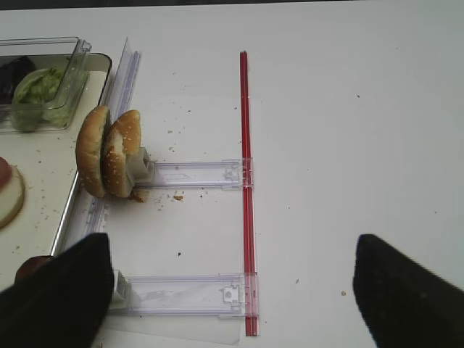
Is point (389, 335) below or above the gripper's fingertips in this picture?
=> below
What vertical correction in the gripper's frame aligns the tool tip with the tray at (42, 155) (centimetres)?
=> down 7.6 cm
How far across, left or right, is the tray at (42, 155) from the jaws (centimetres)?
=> left 23.0 cm
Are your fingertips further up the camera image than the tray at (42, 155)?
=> no
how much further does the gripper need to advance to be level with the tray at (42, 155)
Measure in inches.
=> 12.1 in
